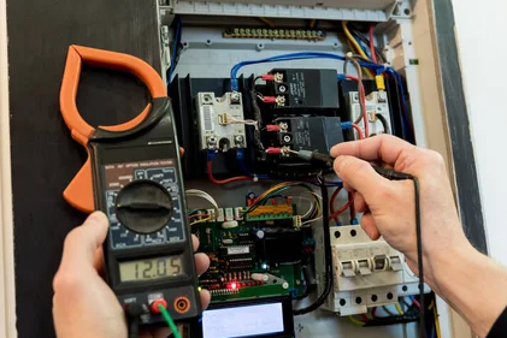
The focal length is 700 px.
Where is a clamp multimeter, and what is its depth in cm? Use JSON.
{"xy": [135, 193], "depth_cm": 55.7}
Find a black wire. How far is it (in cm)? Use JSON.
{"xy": [325, 255], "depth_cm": 79.4}
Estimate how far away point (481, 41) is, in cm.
84.1
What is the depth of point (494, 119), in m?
0.833
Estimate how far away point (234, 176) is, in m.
0.814
